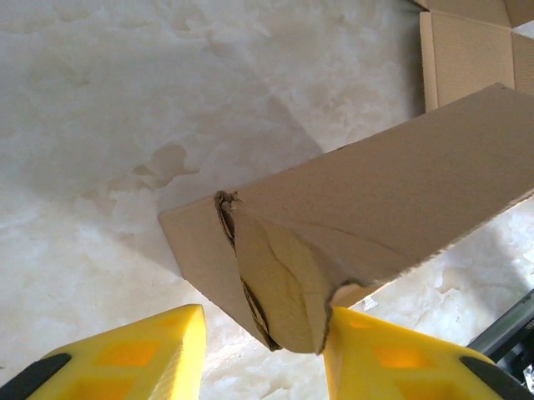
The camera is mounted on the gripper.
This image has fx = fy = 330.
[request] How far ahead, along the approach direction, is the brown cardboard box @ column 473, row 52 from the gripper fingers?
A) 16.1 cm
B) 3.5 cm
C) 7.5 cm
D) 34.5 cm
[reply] D) 34.5 cm
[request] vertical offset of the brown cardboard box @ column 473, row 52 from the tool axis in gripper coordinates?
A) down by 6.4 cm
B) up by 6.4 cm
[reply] B) up by 6.4 cm
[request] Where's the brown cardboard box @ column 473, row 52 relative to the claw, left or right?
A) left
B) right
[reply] B) right
